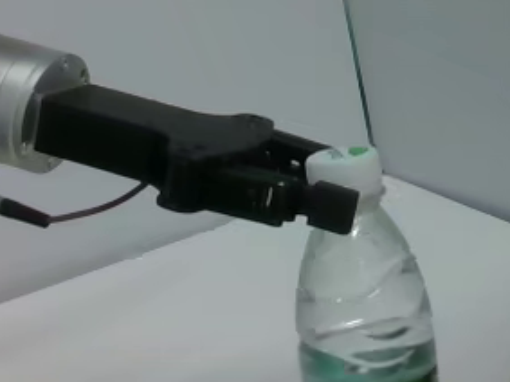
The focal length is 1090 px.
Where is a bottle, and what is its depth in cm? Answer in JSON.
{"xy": [370, 345], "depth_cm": 44.5}
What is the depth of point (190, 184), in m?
0.462
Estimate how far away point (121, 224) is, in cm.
95.4
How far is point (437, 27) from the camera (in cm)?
90.8
